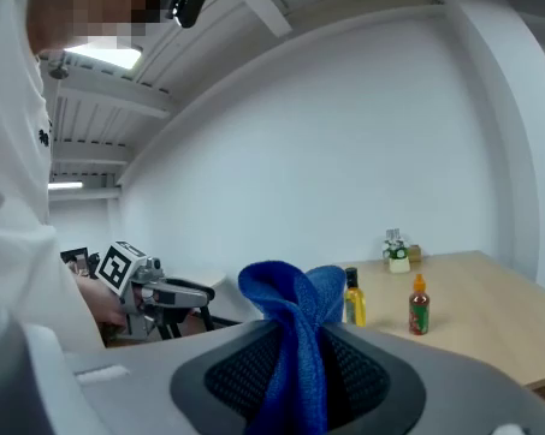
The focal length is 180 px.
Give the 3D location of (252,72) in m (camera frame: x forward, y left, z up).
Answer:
(1.577, 0.241, 1.433)

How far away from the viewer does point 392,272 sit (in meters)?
0.798

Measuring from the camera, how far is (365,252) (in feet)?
3.703

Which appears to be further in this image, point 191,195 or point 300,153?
point 191,195

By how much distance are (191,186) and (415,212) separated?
7.270ft

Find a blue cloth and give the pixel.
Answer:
(292,343)

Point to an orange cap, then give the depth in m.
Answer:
(419, 285), 0.358 m

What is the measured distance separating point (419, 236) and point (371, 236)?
12.56 inches

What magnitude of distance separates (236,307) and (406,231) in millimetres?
1781

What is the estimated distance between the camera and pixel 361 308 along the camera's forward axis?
420mm

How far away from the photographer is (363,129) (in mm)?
1086

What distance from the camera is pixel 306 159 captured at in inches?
52.37

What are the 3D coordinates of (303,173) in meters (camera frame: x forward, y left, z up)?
(1.349, -0.231, 0.335)

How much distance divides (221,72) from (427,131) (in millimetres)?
1972

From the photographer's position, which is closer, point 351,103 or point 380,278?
point 380,278

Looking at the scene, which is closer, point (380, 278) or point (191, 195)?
point (380, 278)

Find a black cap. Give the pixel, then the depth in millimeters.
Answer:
[351, 276], 434 millimeters

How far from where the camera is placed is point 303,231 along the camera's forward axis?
4.507ft

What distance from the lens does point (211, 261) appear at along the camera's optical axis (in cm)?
200.1

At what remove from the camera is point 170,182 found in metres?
2.398
